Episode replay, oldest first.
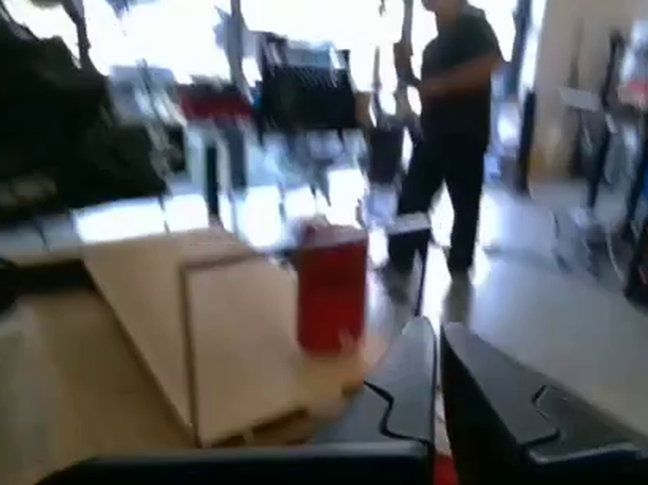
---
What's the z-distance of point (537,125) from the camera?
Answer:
4.57 metres
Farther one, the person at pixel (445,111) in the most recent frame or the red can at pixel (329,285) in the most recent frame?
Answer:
the person
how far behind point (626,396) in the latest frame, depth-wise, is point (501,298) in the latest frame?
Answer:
0.81 metres
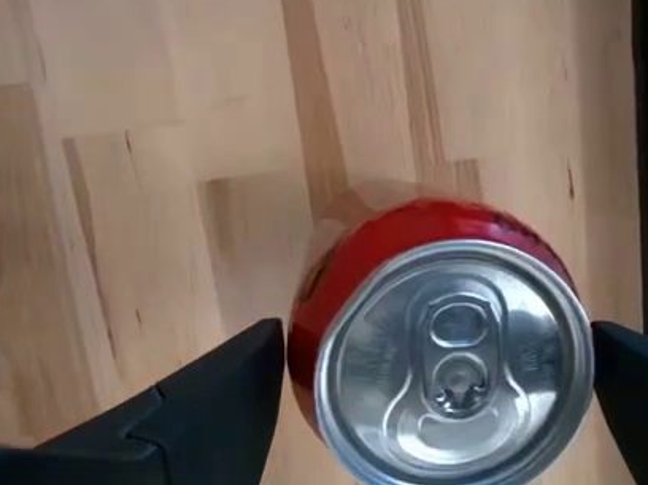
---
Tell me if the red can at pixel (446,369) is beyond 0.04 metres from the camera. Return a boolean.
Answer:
true
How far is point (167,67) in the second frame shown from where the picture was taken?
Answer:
0.21 metres
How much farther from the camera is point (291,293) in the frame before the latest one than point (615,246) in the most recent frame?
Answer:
0.38 metres
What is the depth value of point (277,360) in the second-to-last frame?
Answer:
0.46 metres
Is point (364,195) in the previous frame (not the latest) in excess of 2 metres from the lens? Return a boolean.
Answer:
true
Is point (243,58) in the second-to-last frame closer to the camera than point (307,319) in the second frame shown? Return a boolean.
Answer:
false
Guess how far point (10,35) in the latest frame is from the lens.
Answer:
0.21 metres
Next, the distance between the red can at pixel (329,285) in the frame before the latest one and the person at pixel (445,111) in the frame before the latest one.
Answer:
1.98 metres
